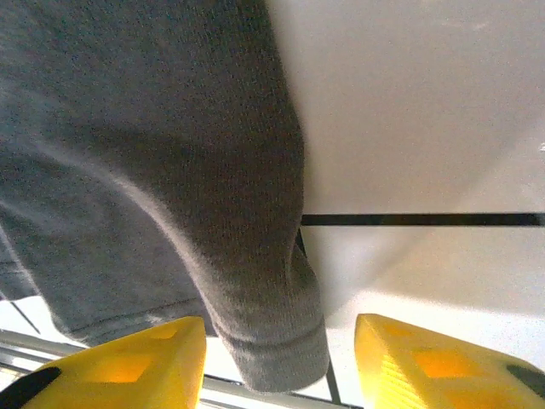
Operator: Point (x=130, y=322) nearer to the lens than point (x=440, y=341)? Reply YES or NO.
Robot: NO
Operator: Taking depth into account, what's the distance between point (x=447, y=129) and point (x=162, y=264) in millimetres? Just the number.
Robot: 98
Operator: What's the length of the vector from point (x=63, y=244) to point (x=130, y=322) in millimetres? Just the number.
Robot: 40
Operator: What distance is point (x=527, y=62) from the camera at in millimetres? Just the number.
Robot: 60
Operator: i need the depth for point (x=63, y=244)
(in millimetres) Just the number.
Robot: 119
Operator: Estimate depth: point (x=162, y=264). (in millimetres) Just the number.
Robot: 120
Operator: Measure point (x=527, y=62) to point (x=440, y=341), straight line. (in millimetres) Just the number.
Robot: 57
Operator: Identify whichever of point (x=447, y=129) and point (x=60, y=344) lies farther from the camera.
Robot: point (x=60, y=344)
